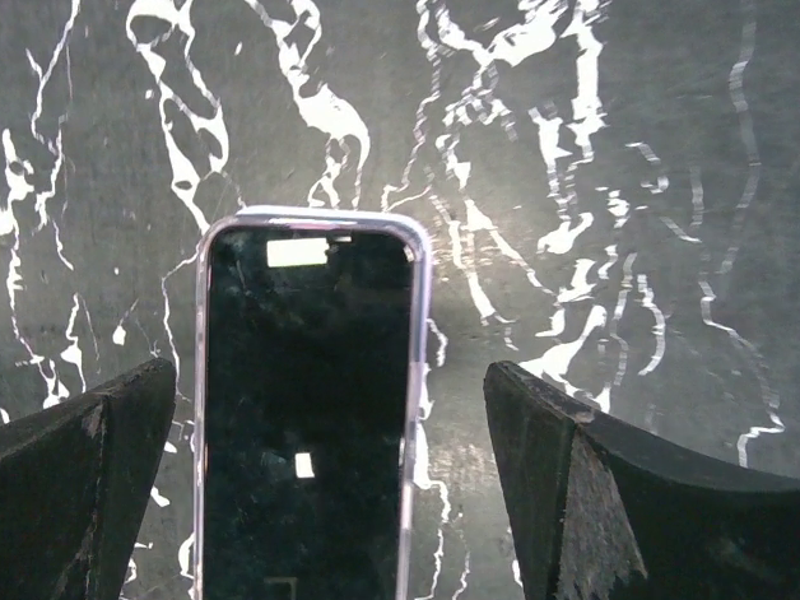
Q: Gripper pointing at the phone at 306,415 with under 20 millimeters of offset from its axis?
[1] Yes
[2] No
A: [2] No
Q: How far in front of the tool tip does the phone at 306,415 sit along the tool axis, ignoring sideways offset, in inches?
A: 0.4 inches
